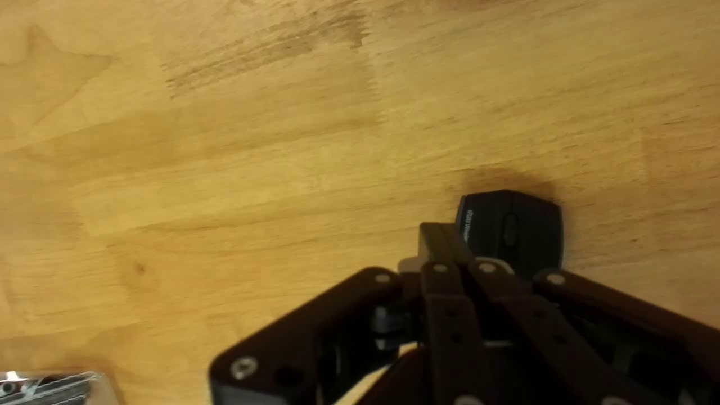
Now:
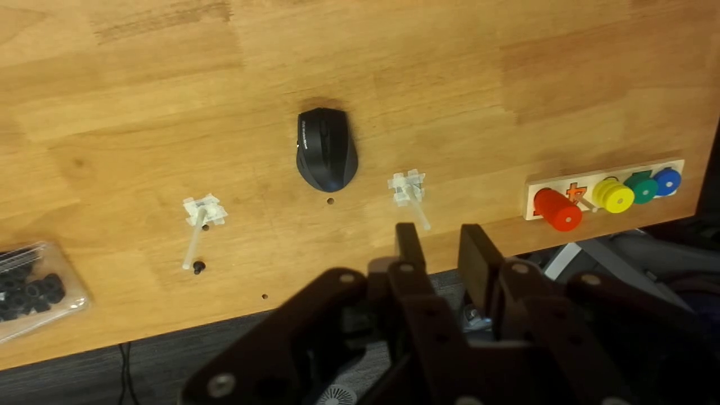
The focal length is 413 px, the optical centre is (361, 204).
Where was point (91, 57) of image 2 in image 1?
[162, 117]
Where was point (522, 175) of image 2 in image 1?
out of view
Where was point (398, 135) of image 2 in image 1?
[692, 260]
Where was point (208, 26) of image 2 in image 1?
[327, 57]
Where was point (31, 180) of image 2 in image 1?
[87, 287]
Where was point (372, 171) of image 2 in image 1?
hidden
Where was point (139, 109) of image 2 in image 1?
[219, 195]
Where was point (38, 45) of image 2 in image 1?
[101, 102]
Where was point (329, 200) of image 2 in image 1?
hidden
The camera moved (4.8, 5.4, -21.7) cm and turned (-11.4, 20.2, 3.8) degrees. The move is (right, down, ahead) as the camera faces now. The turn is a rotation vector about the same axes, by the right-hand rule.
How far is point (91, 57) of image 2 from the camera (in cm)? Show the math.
In image 1: (162, 117)
Lens distortion: small
Without the rotation = (162, 117) rotated by (11.4, -20.2, -3.8) degrees = (-106, 7)
Shift in x = -106 - 91 = -197 px
Pixels from centre = -106 - 361 = -467 px
Depth = (focal length * move right - pixels from centre * move ahead) / shift = (413 * 4.8 - (-467) * (-21.7)) / (-197) = (1982.4 - 10133.9) / (-197) = -8151.5 / (-197) = 41.4 cm
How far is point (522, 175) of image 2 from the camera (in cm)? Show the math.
In image 1: out of view, so can't triangulate
Estimated depth ≈ 53.9 cm
